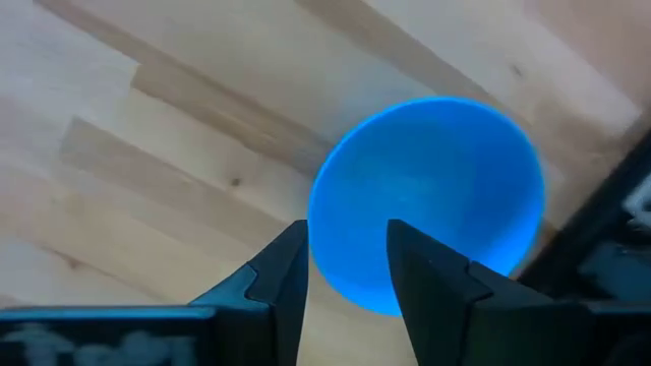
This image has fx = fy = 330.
Input: How far do the arm's fingertips sit from the plain bright blue mini bowl at <432, 198>?
Output: Close to 0.112 m.
